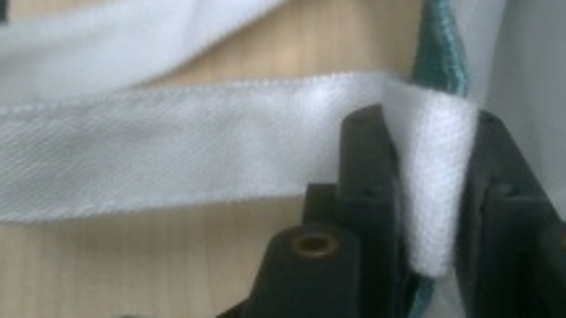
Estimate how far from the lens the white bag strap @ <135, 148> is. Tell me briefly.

Approximately 11.0 centimeters.

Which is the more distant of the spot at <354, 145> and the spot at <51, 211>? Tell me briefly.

The spot at <51, 211>, by depth.

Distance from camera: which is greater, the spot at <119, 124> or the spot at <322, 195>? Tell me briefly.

The spot at <119, 124>, I'd say.

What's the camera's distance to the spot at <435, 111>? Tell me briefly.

8.1 centimeters from the camera.

